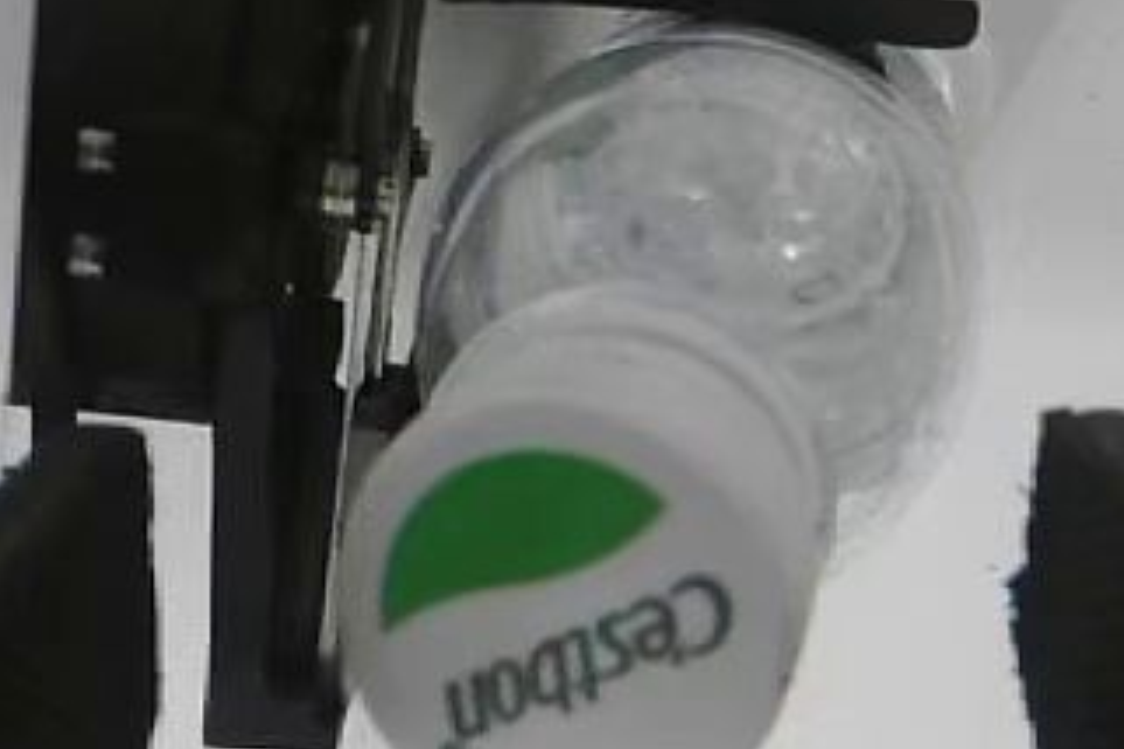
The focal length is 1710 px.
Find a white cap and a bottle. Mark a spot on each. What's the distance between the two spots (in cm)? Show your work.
White cap: pixel (590, 533), depth ≈ 10.3 cm
Bottle: pixel (621, 341), depth ≈ 11.2 cm
Offset in the image plane ≈ 1.1 cm
Depth offset = 11.2 − 10.3 = 0.9 cm
Straight-line distance = √(offset in the image plane² + depth offset²) = √(1.1² + 0.9²) = 1.4 cm
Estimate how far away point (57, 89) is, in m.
0.18
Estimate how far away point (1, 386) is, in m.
0.14
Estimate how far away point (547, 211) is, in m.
0.16
